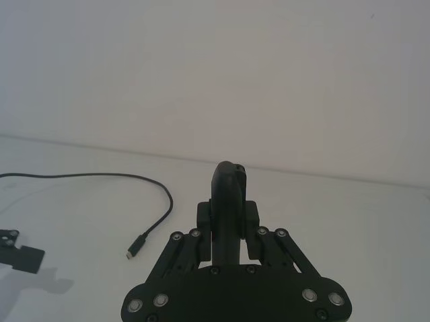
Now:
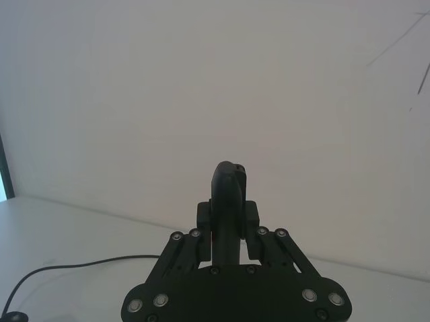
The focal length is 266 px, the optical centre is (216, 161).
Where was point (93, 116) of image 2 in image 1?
[41, 30]
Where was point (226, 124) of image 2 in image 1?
[192, 35]
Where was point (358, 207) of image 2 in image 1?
[319, 118]
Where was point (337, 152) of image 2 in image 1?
[302, 62]
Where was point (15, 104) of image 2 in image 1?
out of view
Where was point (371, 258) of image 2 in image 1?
[328, 166]
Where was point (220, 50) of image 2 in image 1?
out of view
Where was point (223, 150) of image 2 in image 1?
[189, 65]
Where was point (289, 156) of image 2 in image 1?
[257, 69]
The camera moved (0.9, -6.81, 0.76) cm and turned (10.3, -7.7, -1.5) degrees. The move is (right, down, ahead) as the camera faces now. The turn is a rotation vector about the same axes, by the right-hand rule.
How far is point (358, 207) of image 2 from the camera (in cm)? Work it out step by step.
Same point in image 1: (319, 118)
Lens distortion: small
Without the rotation = (319, 118) rotated by (-10.3, 7.7, 1.5) degrees = (362, 168)
Shift in y = 168 - 207 = -39 px
Pixels from centre = 168 - 161 = 7 px
Depth = (focal length * move down - pixels from centre * move ahead) / shift = (266 * (-6.81) - 7 * 0.76) / (-39) = (-1811.46 - 5.32) / (-39) = -1816.78 / (-39) = 46.6 cm
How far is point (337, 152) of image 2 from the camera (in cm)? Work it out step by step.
Same point in image 1: (302, 62)
Lens distortion: small
Without the rotation = (302, 62) rotated by (-10.3, 7.7, 1.5) degrees = (340, 113)
Shift in y = 113 - 152 = -39 px
Pixels from centre = 113 - 161 = -48 px
Depth = (focal length * move down - pixels from centre * move ahead) / shift = (266 * (-6.81) - (-48) * 0.76) / (-39) = (-1811.46 - (-36.48)) / (-39) = -1774.98 / (-39) = 45.5 cm
